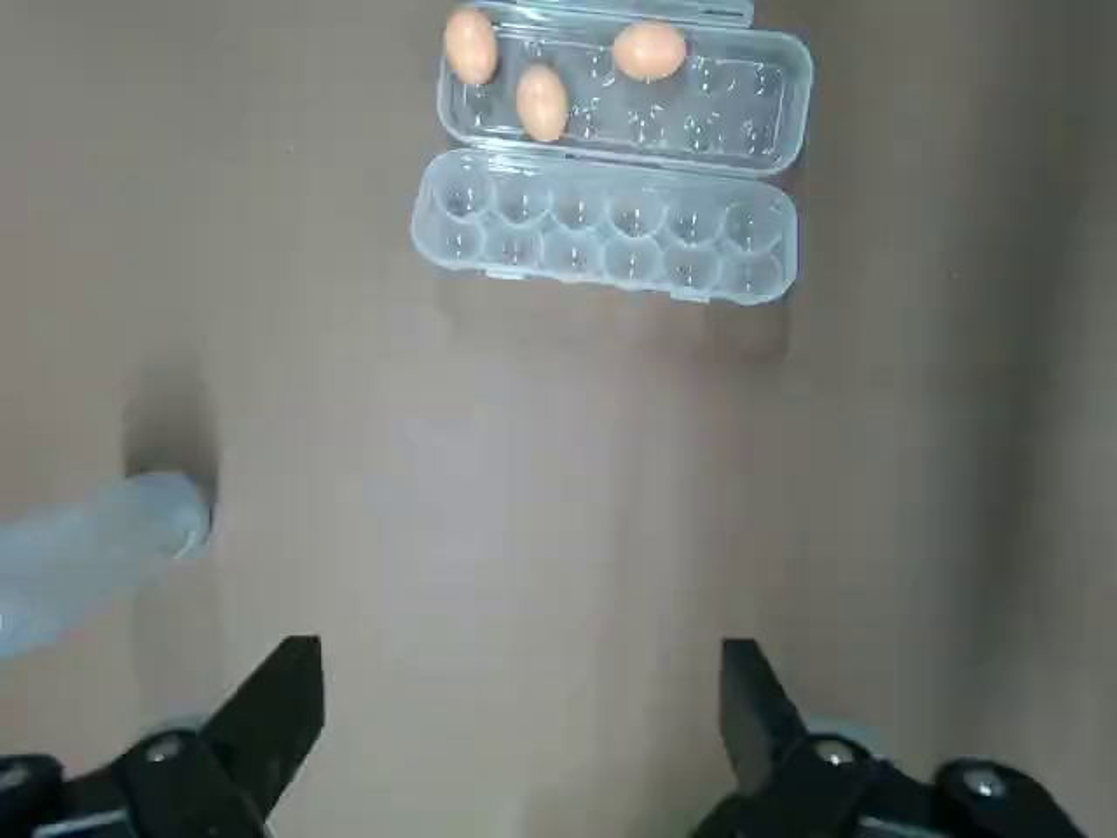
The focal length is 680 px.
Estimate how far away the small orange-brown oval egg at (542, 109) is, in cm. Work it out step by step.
True size ≈ 5.8 cm
Opposite edges: (542, 65), (542, 140)
Size in pixels = 140 - 65 = 75 px
Distance = focal length · true size / size in pixels = 680 · 5.8 / 75 = 52.6 cm
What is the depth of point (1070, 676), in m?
0.617
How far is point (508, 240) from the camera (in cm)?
57.4
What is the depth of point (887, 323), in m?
0.584
